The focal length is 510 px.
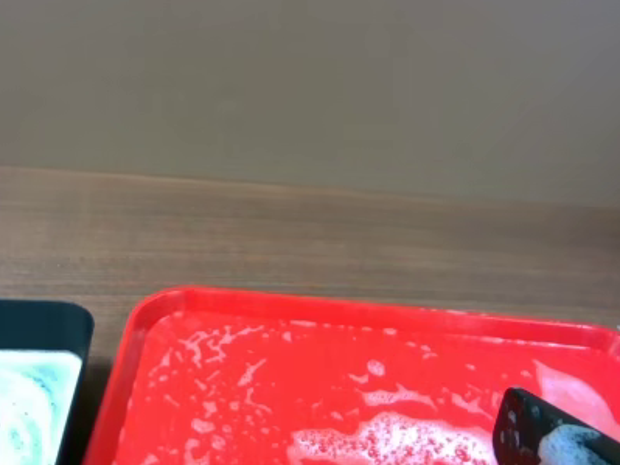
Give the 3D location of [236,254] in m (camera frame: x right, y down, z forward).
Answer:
(-0.069, 0.020, 0.465)

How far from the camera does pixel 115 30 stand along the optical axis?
492 mm

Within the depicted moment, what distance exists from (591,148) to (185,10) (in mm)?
533

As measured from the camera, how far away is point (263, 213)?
54.7 cm

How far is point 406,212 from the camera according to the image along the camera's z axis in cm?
61.5

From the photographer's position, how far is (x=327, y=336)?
15.10 inches

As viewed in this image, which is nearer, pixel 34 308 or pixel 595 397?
pixel 34 308

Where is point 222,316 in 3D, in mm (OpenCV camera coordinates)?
(-67, 64, 379)

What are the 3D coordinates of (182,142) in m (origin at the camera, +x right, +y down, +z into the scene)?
(-0.147, -0.104, 0.568)

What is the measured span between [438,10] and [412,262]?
0.270m

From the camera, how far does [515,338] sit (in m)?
0.423

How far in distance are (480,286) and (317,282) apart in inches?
6.21

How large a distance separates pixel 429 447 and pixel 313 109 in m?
0.387

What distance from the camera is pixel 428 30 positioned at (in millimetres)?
566

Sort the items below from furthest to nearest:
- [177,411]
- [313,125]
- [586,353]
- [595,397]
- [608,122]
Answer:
1. [608,122]
2. [313,125]
3. [586,353]
4. [595,397]
5. [177,411]

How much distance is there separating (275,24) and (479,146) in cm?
29.8

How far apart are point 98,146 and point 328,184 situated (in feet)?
0.912

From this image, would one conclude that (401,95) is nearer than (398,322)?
No

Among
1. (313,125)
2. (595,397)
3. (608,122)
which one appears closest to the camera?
(595,397)

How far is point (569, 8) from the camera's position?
0.590 metres

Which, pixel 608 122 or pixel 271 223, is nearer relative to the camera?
pixel 271 223

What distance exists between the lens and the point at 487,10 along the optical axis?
1.867ft

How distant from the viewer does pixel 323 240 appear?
0.519m
